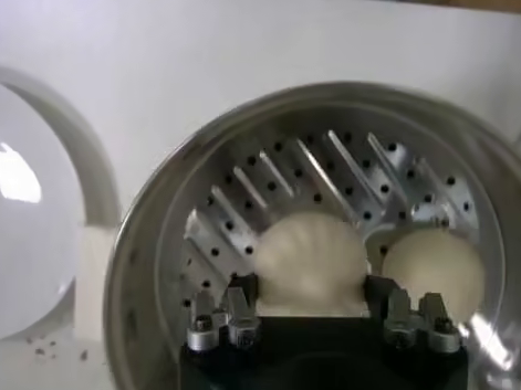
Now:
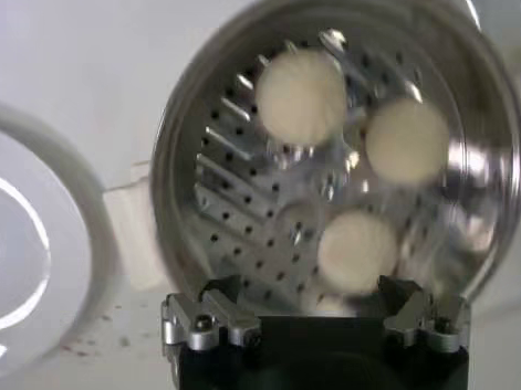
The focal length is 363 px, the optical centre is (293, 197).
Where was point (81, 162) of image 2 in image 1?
[107, 170]
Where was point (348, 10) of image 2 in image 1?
[407, 118]
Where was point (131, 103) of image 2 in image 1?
[173, 130]
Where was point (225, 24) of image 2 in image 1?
[250, 103]
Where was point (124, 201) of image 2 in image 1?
[96, 244]
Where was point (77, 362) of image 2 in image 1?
[33, 357]
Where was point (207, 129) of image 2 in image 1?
[213, 191]
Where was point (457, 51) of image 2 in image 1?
[518, 202]
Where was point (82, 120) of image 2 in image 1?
[123, 132]
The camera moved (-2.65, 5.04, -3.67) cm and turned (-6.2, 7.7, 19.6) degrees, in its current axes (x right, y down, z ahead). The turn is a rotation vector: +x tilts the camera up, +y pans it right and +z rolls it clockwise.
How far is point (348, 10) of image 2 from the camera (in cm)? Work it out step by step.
Match in image 1: (407, 118)
Lens distortion: small
Corrected for the turn = (407, 118) rotated by (6.2, -7.7, -19.6) degrees = (320, 53)
Disparity in y = 53 - 10 = 43 px
Pixels from centre = 53 - 197 = -144 px
Depth = (focal length × move down - pixels from centre × move ahead) / disparity = (363 × 5.04 - (-144) × (-3.67)) / 43 = (1829.52 - 528.48) / 43 = 1301.04 / 43 = 30.3 cm
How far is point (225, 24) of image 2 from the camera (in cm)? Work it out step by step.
Match in image 1: (250, 103)
Lens distortion: small
Corrected for the turn = (250, 103) rotated by (6.2, -7.7, -19.6) degrees = (160, 87)
Disparity in x = 160 - 225 = -65 px
Pixels from centre = 160 - 293 = -133 px
Depth = (focal length × move right - pixels from centre × move ahead) / disparity = (363 × (-2.65) - (-133) × (-3.67)) / (-65) = (-961.95 - 488.11) / (-65) = -1450.06 / (-65) = 22.3 cm
